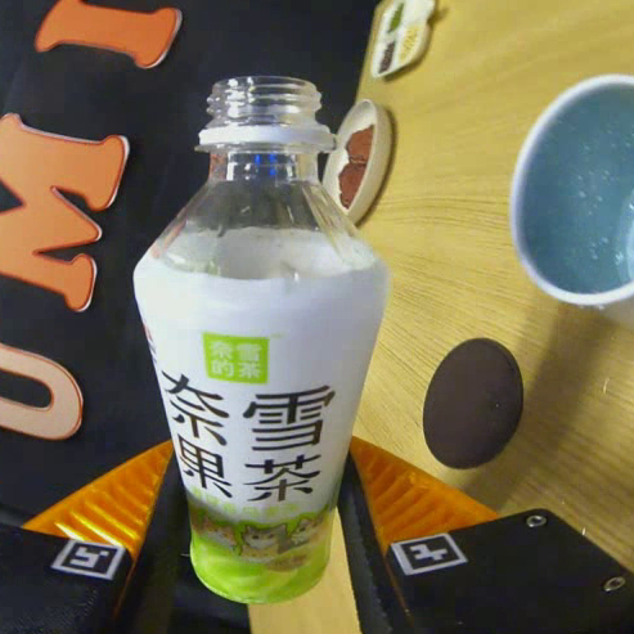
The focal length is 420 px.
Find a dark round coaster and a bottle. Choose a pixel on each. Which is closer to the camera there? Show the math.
Dark round coaster: pixel (475, 403), depth ≈ 22.0 cm
Bottle: pixel (261, 349), depth ≈ 7.9 cm
Comparison: 7.9 < 22.0
Answer: bottle
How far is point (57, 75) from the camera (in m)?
0.647
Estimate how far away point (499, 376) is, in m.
0.209
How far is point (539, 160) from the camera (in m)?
0.117
